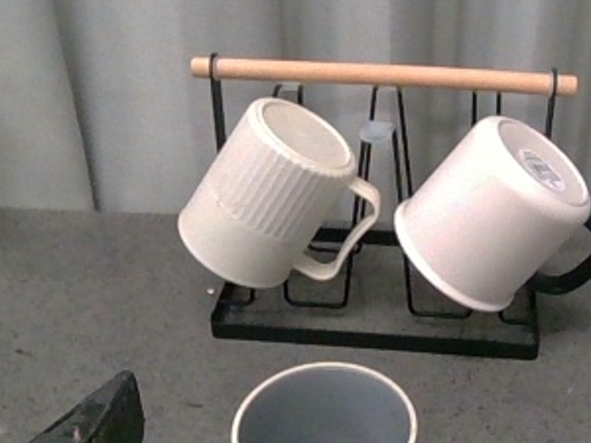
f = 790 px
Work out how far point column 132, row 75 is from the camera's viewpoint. 649mm
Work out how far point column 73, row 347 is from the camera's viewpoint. 558mm
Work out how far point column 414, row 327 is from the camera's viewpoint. 549mm
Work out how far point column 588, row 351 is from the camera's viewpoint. 521mm
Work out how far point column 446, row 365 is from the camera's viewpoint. 518mm
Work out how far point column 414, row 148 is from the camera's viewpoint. 595mm
